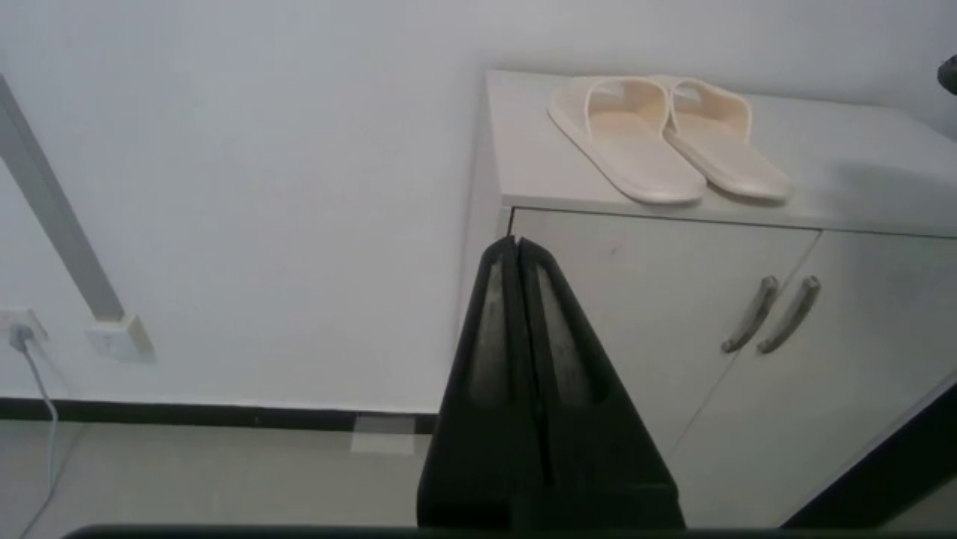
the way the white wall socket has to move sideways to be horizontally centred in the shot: right.
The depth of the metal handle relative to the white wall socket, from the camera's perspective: closer.
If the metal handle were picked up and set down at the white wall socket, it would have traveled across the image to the left.
